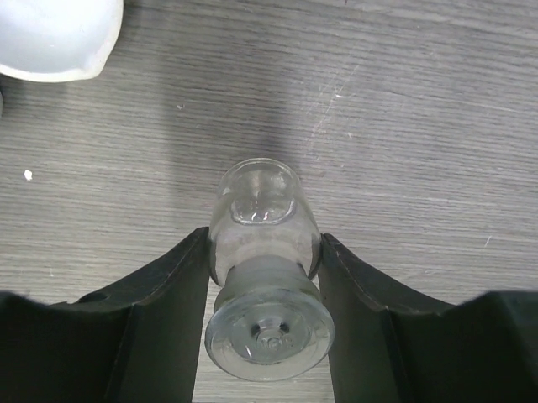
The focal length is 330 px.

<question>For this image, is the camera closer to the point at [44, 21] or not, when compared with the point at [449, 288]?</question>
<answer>Yes</answer>
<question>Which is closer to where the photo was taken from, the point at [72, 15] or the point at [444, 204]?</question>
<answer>point at [72, 15]</answer>
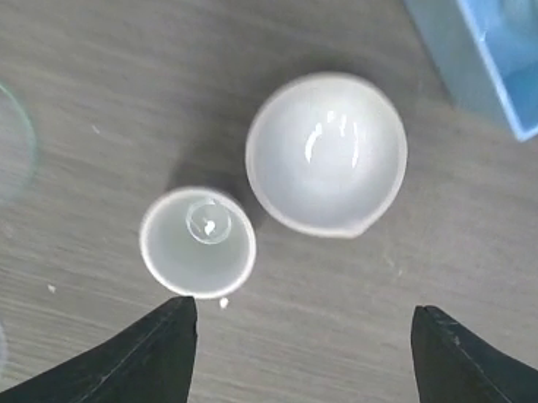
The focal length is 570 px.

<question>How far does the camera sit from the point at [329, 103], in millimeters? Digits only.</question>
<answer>231</answer>
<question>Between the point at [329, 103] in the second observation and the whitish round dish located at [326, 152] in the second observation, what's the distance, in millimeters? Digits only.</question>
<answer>21</answer>
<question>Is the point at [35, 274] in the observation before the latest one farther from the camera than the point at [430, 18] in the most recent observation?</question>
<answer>No</answer>
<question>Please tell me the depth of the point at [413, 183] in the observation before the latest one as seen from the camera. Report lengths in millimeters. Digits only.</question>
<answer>176</answer>
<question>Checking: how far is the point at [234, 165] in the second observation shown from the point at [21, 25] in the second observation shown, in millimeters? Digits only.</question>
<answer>103</answer>
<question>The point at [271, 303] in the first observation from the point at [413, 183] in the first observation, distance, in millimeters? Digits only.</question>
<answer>119</answer>
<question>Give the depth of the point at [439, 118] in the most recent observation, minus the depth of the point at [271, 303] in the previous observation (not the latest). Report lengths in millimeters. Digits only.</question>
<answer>157</answer>
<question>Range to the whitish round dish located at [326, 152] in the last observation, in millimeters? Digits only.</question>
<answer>240</answer>
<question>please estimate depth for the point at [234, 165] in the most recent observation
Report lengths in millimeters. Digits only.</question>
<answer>257</answer>
